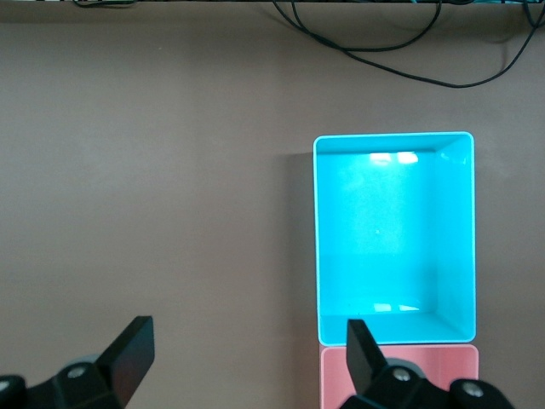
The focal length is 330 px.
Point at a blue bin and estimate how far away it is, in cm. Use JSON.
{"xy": [394, 195], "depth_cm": 59.3}
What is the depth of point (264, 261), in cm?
59.9
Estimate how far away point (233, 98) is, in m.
0.59
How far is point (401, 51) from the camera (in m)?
0.58
